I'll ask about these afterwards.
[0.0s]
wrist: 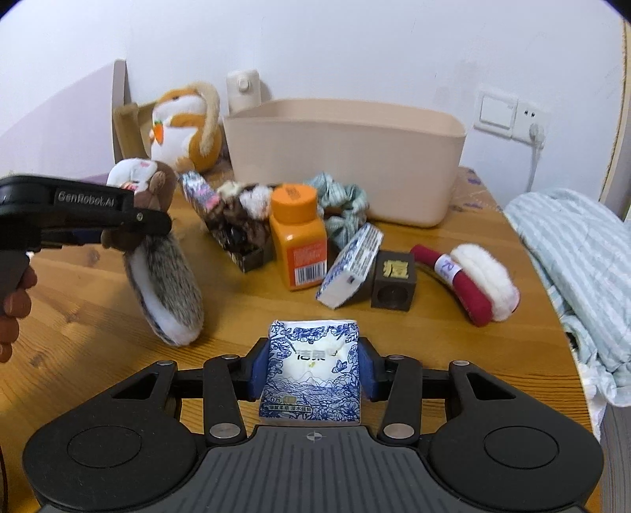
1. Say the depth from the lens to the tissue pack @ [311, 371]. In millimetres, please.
122mm
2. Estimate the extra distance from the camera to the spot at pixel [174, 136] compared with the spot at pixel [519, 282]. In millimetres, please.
158mm
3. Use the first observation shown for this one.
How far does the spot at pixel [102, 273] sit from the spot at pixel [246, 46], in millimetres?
496mm
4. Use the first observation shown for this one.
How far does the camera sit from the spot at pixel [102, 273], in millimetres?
283mm
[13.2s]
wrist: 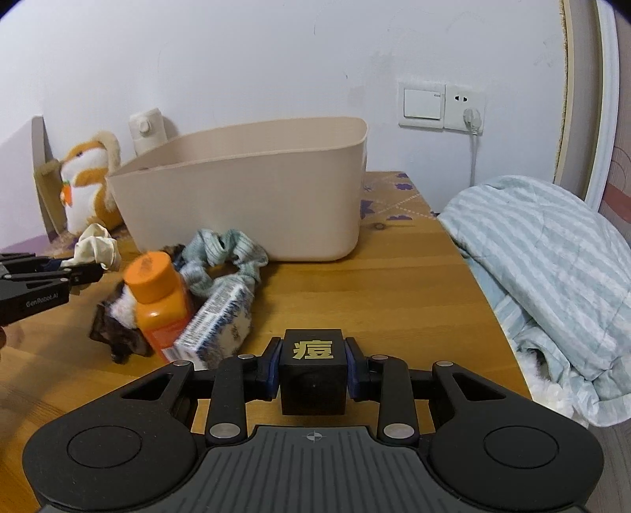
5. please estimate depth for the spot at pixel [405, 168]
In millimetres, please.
510mm
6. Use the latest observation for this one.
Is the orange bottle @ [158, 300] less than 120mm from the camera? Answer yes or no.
no
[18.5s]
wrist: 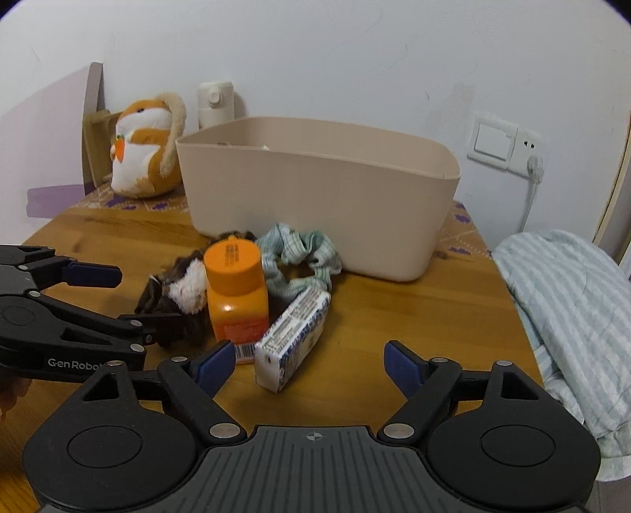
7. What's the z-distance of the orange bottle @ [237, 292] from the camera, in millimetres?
172mm
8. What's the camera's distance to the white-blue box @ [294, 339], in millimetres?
170mm
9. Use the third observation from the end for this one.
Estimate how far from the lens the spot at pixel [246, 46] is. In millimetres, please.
444mm
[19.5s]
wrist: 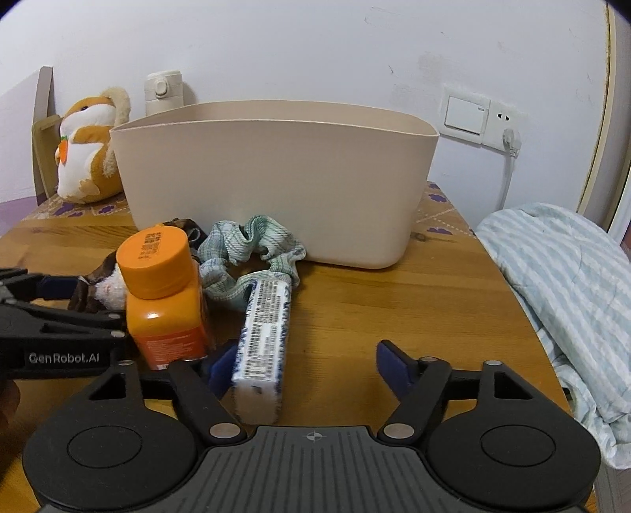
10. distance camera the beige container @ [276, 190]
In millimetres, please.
198mm
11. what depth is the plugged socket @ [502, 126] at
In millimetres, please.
387mm
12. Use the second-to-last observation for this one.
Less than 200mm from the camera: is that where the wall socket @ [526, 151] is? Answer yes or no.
no
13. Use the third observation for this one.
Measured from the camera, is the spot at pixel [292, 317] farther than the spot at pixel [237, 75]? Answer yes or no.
no
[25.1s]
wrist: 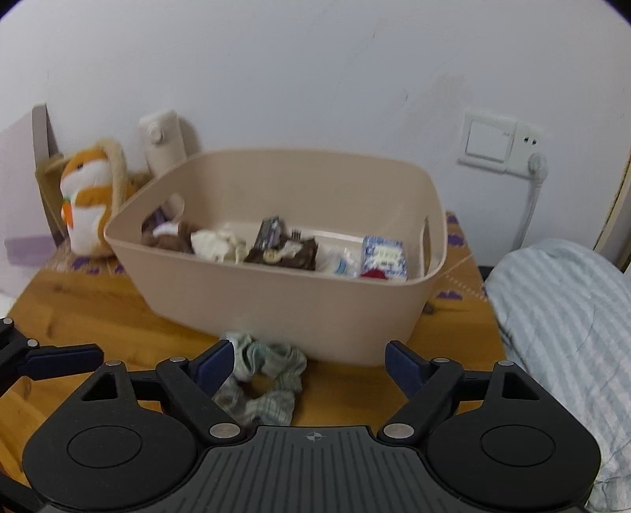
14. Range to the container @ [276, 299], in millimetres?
189mm
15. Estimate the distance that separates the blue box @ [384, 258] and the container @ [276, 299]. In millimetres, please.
167mm
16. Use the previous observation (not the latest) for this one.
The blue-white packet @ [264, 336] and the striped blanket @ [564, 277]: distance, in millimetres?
335mm
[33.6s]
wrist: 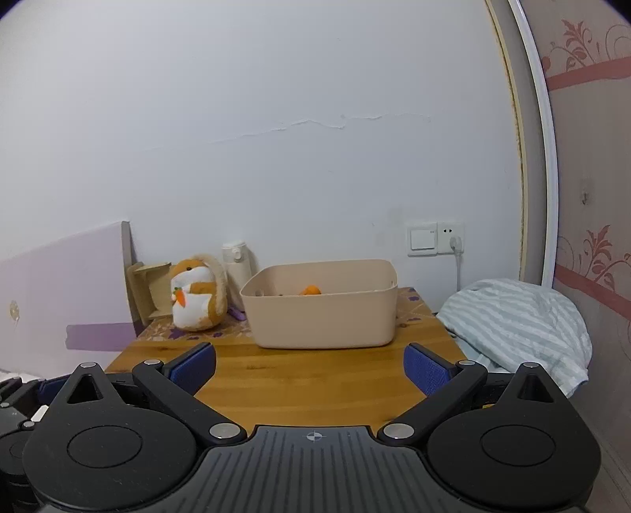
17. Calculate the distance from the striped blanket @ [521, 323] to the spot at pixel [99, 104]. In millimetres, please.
1266mm
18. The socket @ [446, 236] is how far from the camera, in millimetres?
747mm
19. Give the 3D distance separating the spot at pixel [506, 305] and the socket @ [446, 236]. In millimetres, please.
281mm
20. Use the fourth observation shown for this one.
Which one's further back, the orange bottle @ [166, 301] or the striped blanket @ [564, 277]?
the striped blanket
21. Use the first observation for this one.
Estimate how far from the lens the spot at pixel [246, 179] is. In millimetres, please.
356mm
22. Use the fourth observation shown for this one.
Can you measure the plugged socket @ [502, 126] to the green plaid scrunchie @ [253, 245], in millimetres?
484mm
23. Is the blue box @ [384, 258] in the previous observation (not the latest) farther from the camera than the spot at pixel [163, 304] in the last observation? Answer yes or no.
no
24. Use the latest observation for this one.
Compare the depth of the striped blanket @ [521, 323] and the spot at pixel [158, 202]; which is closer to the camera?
the striped blanket @ [521, 323]
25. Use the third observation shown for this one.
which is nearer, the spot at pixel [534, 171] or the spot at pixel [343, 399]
the spot at pixel [343, 399]
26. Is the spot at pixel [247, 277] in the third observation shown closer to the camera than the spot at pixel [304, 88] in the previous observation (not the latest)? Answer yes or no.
yes
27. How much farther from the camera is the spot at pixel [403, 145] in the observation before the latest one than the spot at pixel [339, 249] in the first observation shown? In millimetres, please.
109mm
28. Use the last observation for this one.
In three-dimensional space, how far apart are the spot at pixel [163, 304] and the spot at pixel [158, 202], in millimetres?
296mm
